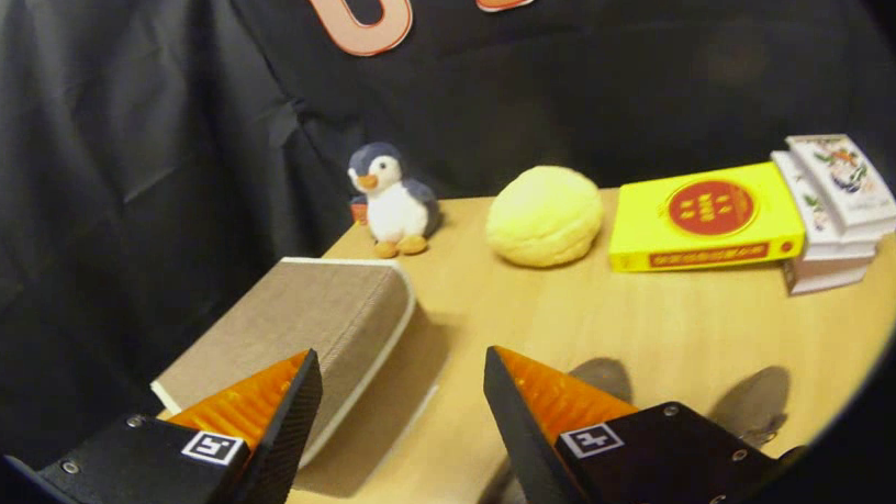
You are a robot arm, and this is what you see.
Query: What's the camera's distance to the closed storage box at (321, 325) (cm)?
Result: Looks like 30.6 centimeters.
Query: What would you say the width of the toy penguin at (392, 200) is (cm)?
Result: That'd be about 12.6 centimeters.
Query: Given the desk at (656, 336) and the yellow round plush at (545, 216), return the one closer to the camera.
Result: Pretty sure it's the desk.
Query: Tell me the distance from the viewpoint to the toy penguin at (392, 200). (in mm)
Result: Looks like 644 millimeters.
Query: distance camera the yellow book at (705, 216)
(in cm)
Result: The yellow book at (705, 216) sits about 35.5 centimeters away.
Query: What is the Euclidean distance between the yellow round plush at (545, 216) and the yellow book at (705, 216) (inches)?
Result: I get 9.2 inches.
